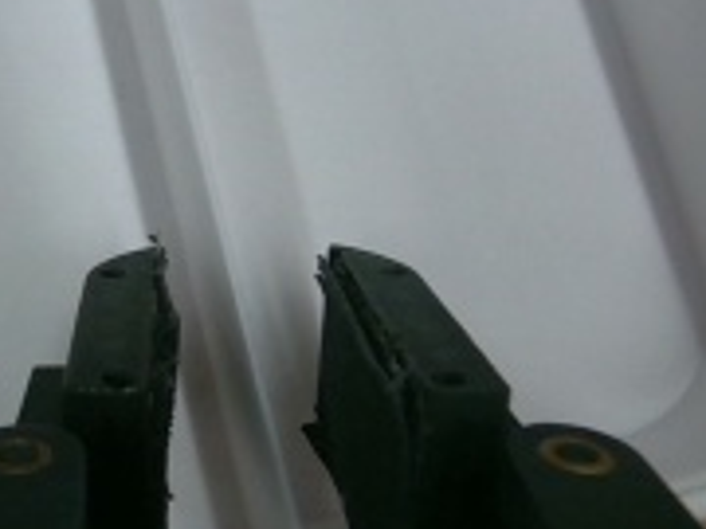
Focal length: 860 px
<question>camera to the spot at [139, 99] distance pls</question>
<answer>0.178 metres</answer>
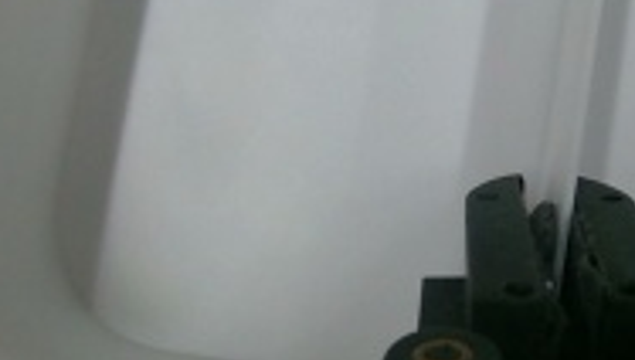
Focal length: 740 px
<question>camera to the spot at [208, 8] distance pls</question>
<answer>0.197 metres</answer>
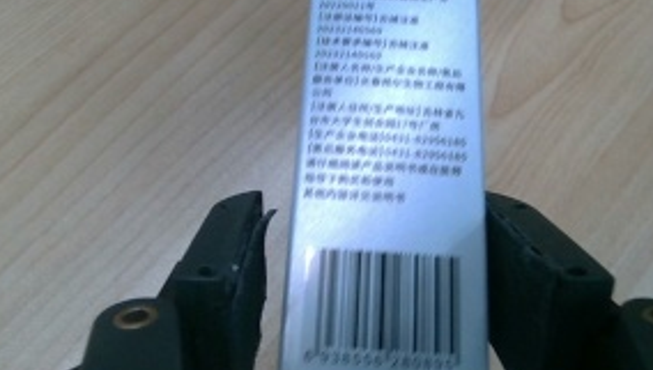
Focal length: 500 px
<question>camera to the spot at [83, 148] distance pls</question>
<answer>0.183 metres</answer>
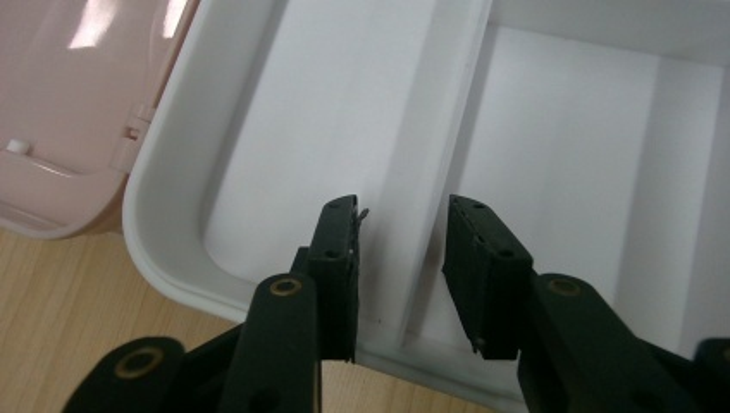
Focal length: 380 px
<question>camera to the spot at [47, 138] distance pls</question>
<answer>0.158 metres</answer>
